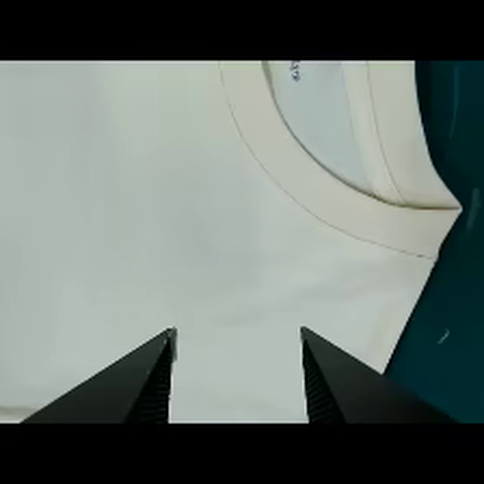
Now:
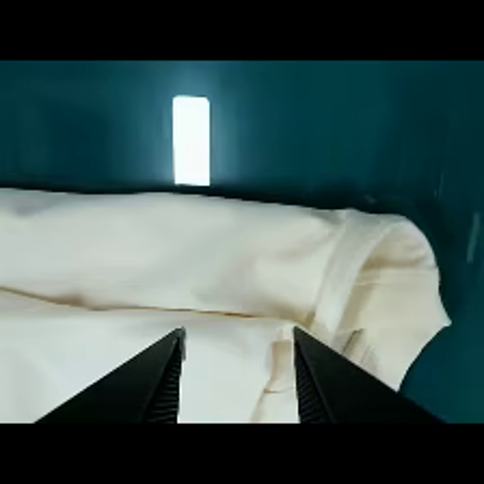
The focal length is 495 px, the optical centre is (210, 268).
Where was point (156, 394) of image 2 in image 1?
on the gripper
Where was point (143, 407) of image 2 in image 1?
on the gripper
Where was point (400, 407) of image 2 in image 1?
on the gripper
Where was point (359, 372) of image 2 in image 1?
on the gripper
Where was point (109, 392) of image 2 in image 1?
on the gripper
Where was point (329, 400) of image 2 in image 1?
on the gripper
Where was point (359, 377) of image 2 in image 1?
on the gripper
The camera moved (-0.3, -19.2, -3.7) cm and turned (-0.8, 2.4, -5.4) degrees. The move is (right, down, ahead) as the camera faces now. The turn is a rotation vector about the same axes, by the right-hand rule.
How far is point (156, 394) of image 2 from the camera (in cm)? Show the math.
In image 1: it moves with the camera, so can't triangulate
Depth by eye ≈ 12.3 cm
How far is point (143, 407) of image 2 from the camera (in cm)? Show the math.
In image 1: it moves with the camera, so can't triangulate
Depth by eye ≈ 11.2 cm
